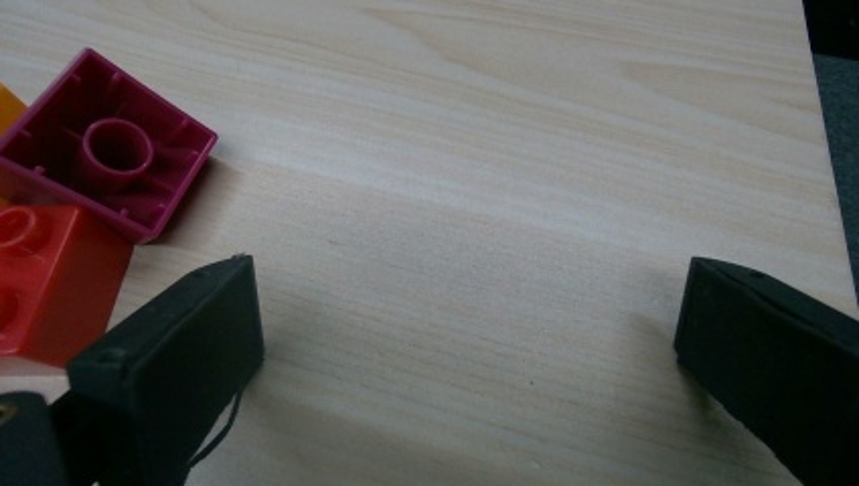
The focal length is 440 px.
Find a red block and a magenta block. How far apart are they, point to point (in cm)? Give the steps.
Red block: pixel (63, 256), depth ≈ 8.8 cm
Magenta block: pixel (106, 148), depth ≈ 10.3 cm
Offset across the image ≈ 2.5 cm
Depth offset = 10.3 − 8.8 = 1.5 cm
Total distance = √(offset across the image² + depth offset²) = √(2.5² + 1.5²) = 2.9 cm
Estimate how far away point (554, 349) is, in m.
0.098
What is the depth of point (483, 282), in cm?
10.6
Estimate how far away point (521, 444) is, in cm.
9.0
